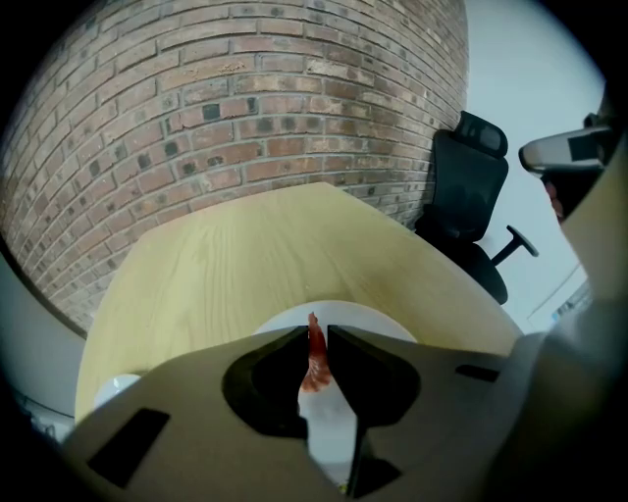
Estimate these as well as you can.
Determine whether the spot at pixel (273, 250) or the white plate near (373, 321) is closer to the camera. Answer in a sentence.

Between the white plate near (373, 321) and the spot at pixel (273, 250), the nearer to the camera turns out to be the white plate near (373, 321).

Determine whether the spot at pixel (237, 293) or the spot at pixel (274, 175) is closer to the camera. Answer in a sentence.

Between the spot at pixel (274, 175) and the spot at pixel (237, 293), the nearer to the camera turns out to be the spot at pixel (237, 293).

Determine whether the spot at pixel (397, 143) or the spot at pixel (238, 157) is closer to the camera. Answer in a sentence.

Between the spot at pixel (238, 157) and the spot at pixel (397, 143), the nearer to the camera turns out to be the spot at pixel (238, 157).

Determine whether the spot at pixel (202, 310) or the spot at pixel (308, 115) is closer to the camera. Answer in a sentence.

Between the spot at pixel (308, 115) and the spot at pixel (202, 310), the nearer to the camera turns out to be the spot at pixel (202, 310).

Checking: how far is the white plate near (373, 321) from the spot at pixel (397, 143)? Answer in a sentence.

Between the white plate near (373, 321) and the spot at pixel (397, 143), the distance is 0.701 m.

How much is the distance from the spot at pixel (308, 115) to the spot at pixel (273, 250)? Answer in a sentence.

The spot at pixel (308, 115) and the spot at pixel (273, 250) are 0.404 m apart.

